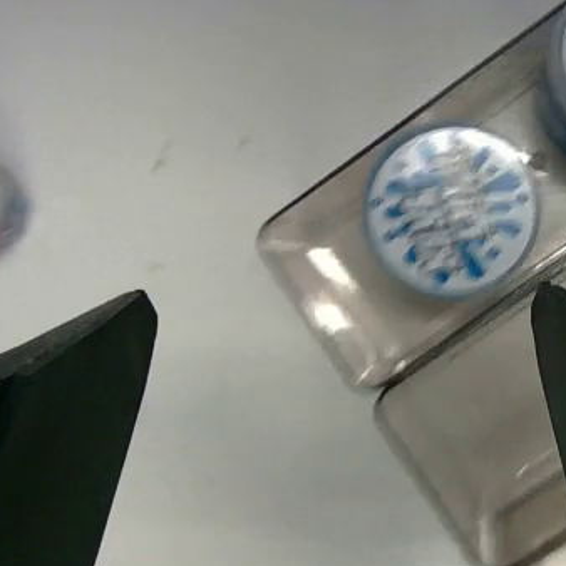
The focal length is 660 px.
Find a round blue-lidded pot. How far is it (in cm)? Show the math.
Position in the image: (452, 195)
Edges: (368, 239), (535, 183)
Span in pixels = √((535 - 368)² + (239 - 183)²) = 176 px
True span ≈ 6.1 cm
Depth = focal length · true span / span in pixels = 660 · 6.1 / 176 = 22.9 cm
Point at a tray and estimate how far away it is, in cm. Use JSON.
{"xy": [379, 329], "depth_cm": 30.4}
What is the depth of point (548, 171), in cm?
29.7
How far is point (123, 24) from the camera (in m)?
0.338
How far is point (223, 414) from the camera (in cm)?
31.6
